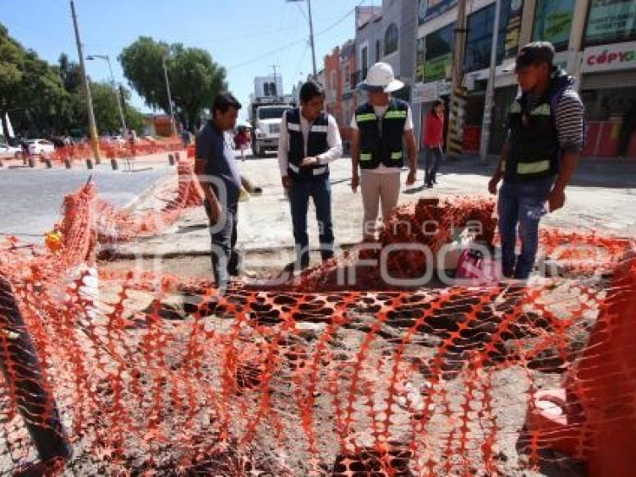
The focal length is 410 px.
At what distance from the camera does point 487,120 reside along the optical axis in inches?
545

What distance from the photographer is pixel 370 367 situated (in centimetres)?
214

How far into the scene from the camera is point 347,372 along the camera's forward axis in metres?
2.19

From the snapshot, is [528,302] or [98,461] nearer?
[528,302]

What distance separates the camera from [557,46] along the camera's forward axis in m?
13.5

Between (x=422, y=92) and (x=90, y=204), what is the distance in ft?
65.8

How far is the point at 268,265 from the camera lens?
14.8ft

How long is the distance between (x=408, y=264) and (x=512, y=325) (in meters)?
1.25

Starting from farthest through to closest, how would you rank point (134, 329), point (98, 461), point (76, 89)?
point (76, 89) > point (134, 329) > point (98, 461)

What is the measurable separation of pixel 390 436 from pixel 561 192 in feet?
6.70

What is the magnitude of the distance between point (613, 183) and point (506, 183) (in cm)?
745

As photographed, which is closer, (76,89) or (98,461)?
(98,461)

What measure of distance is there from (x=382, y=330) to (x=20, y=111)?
187 ft

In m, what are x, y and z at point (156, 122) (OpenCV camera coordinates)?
(-20.07, -14.52, 51.25)

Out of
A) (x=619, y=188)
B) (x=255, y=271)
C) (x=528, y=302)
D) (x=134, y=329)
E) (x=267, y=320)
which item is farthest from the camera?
(x=619, y=188)

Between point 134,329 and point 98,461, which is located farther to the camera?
point 134,329

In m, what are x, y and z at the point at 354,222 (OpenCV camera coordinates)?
(0.55, -0.23, 6.04)

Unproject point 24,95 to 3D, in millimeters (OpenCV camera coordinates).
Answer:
(-28084, -13634, 39604)

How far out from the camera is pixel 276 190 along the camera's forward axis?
9.47 meters

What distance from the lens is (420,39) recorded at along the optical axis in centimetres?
2137

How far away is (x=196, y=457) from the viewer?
1862 millimetres

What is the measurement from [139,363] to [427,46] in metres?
22.4

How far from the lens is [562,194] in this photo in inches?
110
